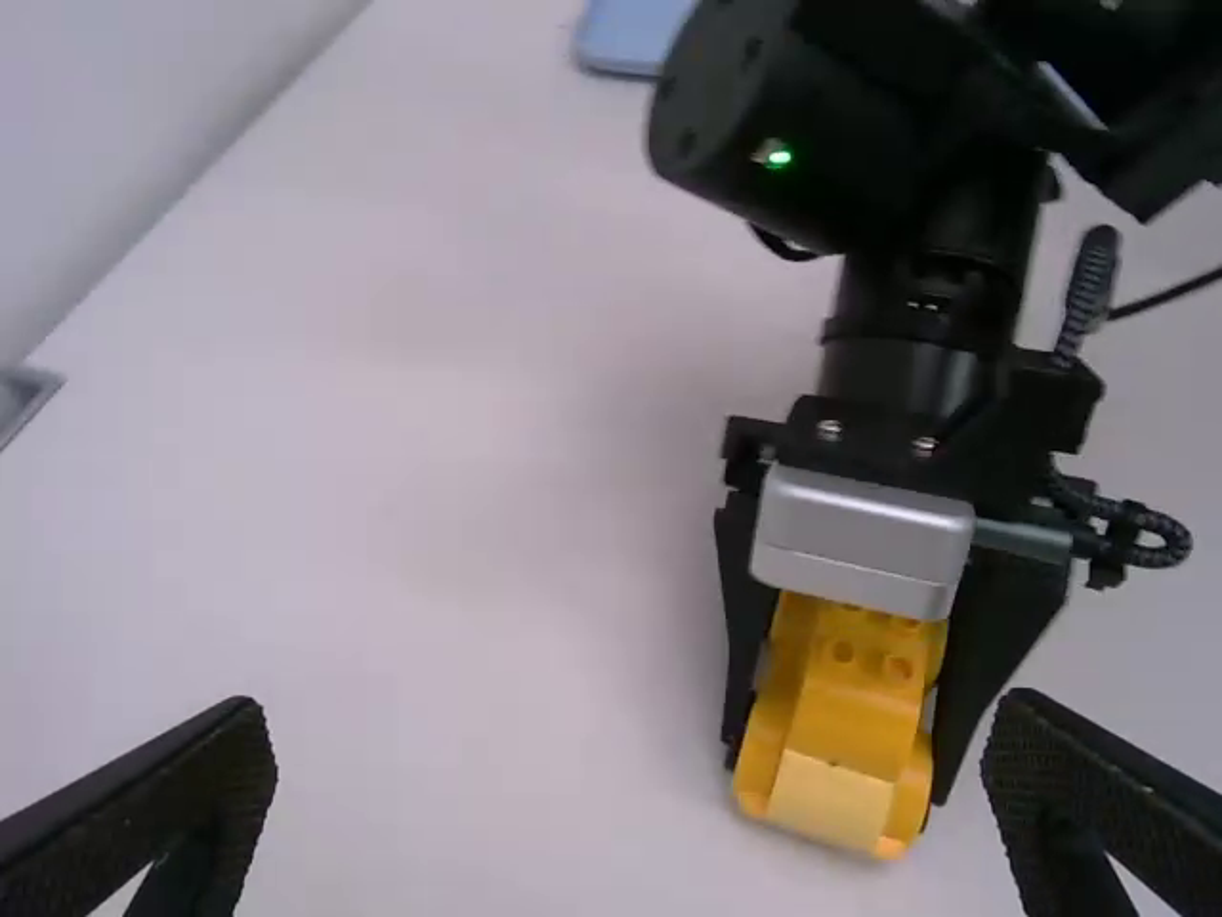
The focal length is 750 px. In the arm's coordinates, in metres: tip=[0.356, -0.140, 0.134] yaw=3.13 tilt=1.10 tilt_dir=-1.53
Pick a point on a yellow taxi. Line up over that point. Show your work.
Yellow taxi: pixel (839, 711)
Going straight down, the gripper lands at: (683, 902)
Offset right in the image ≈ 0.049 m
Offset up in the image ≈ 0.044 m
Image right, in the arm's axes = (cos(yaw), sin(yaw)) = (cos(3.13), sin(3.13)) = (-1.000, 0.012)
Image up, in the arm's axes = (-sin(yaw), cos(yaw)) = (-0.012, -1.000)
Move = offset right × image right + offset up × image up = 0.049 × (-1.000, 0.012) + 0.044 × (-0.012, -1.000) = (-0.050, -0.043) m
Target = tip + move = (0.356, -0.140) + (-0.050, -0.043) = (0.306, -0.183) m
Distance to move = √((-0.050)² + (-0.043)²) = 0.066 m
Lined up before the move (within 0.02 m)? 0.066 ≥ 0.02, so no
